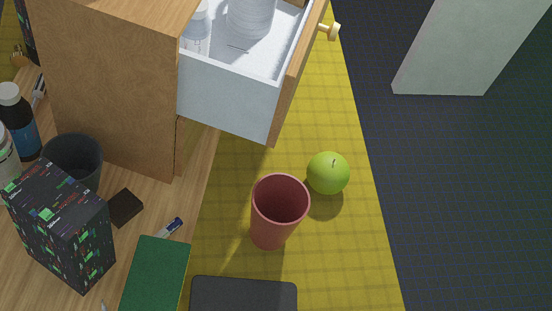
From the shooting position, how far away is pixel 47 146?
2.507 feet

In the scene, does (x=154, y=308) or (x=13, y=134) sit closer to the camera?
(x=154, y=308)

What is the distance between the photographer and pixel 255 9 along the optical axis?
2.538 feet

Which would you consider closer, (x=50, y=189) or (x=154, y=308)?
(x=50, y=189)

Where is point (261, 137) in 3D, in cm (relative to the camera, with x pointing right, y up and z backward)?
(-1.8, 2.3, -71.5)

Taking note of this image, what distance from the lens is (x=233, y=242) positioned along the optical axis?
0.819 metres

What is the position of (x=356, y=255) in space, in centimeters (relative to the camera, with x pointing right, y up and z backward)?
(12.0, -15.0, -84.2)

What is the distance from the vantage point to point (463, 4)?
190.7cm

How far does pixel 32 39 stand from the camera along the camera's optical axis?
0.878 metres

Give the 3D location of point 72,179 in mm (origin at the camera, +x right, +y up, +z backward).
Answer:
(-231, -27, -639)

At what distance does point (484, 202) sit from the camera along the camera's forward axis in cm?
207.1

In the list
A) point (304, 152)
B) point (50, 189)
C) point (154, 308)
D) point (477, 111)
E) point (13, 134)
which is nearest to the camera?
point (50, 189)

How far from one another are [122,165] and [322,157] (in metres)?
0.302

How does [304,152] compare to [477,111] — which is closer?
[304,152]

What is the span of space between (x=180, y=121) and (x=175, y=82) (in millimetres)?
87

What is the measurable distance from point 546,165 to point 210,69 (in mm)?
1956

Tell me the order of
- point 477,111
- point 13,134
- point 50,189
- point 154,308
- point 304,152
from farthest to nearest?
point 477,111
point 304,152
point 13,134
point 154,308
point 50,189

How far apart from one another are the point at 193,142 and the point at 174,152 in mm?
54

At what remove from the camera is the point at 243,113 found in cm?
68.8

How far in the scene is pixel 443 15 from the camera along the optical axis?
1943 millimetres

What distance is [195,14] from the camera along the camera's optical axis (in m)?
0.689

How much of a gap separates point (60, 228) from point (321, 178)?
15.30 inches

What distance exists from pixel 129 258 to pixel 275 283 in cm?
20.4
